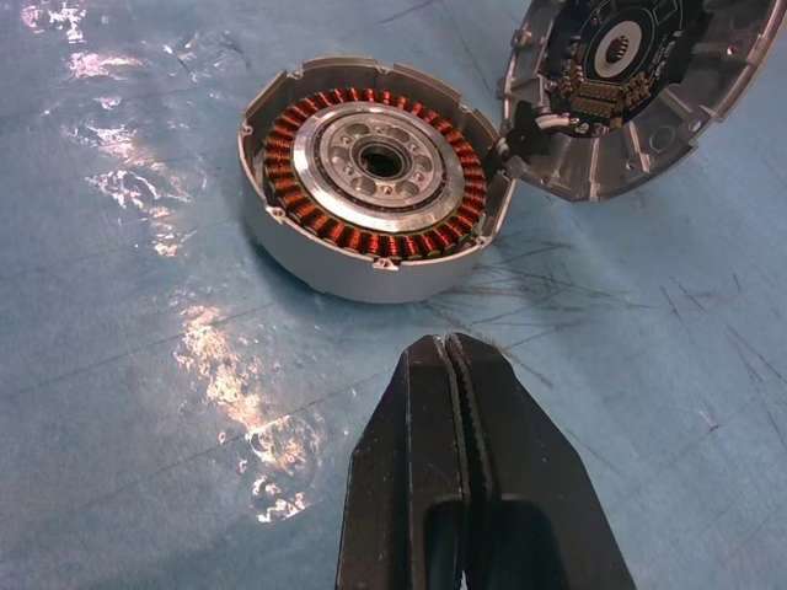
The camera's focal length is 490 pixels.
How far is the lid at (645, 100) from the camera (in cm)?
16.5
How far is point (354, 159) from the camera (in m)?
0.173
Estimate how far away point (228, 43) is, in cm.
22.9
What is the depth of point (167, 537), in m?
0.130
